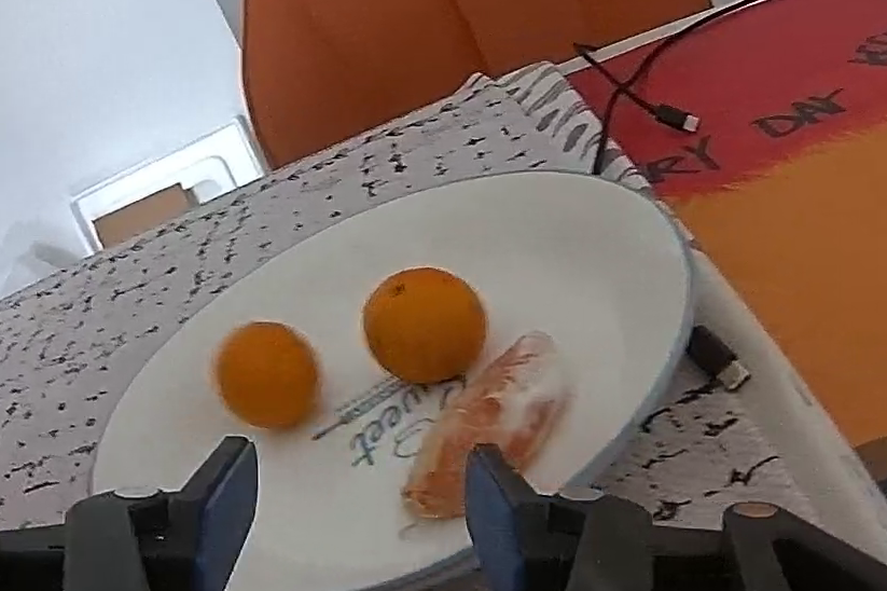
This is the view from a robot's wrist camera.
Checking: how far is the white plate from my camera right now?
0.276 meters.
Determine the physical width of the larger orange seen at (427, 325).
0.042 meters.
